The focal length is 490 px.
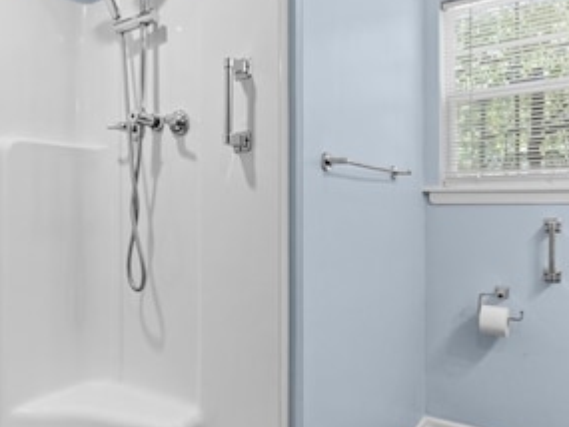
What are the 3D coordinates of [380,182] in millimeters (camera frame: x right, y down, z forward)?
(345, -115, 1793)

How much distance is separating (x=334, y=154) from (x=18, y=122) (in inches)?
41.4

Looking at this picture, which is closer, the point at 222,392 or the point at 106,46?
the point at 222,392

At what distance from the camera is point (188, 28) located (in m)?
1.49

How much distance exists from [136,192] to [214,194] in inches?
13.4

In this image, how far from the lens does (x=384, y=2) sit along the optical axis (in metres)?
1.82

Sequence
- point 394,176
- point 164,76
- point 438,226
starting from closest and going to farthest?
point 164,76 → point 394,176 → point 438,226

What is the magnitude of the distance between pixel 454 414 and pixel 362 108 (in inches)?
57.7

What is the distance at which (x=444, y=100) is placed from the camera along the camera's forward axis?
7.42ft

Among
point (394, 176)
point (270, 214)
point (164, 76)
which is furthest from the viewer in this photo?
point (394, 176)

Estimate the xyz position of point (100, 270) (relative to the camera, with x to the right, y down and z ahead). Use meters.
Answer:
(-0.66, 0.20, 1.70)

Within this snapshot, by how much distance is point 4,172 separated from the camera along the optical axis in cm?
150

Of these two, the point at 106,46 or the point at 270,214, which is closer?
the point at 270,214

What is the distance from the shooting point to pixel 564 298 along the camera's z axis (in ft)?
6.59

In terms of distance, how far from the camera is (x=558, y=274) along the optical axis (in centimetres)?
200

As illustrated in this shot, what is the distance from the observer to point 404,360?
6.72ft

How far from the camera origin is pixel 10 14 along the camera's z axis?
1.56m

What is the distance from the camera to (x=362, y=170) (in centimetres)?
163

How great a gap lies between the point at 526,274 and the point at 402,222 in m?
0.57

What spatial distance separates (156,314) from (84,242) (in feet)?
1.34

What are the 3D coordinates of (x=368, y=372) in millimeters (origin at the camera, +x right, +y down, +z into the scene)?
(281, 543, 1689)

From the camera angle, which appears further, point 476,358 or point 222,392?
point 476,358

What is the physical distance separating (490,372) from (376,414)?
68 cm
